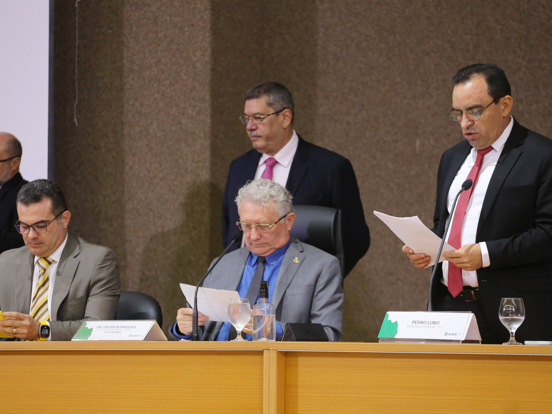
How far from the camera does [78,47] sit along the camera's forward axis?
8.05 m

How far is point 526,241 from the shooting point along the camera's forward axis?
162 inches

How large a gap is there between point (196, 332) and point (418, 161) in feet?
13.3

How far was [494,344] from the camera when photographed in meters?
3.06

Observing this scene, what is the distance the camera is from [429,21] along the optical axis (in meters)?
7.77

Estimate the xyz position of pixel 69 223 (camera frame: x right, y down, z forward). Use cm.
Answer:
(-128, 10, 813)

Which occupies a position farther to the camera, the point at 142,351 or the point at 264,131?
the point at 264,131

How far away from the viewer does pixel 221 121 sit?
7.81m

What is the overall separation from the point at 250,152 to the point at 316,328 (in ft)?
10.0

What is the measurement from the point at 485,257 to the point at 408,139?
3.76 m

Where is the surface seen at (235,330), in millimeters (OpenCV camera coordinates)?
(-140, 429, 4558)

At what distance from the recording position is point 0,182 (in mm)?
6595

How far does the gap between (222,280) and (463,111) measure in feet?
3.72

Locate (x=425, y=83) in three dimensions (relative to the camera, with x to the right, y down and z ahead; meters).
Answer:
(0.88, -0.73, 7.75)

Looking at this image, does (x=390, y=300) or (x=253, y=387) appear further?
(x=390, y=300)

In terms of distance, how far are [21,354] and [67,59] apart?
4.79 m

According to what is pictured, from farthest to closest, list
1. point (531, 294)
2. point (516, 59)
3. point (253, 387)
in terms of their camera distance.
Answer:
point (516, 59) → point (531, 294) → point (253, 387)

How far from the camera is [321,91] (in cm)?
824

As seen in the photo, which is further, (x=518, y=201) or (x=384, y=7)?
(x=384, y=7)

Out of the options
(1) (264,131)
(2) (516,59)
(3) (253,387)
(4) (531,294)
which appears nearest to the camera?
(3) (253,387)

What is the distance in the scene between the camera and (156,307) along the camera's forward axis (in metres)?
5.01

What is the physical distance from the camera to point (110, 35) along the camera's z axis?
26.2ft

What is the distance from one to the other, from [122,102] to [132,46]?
34cm
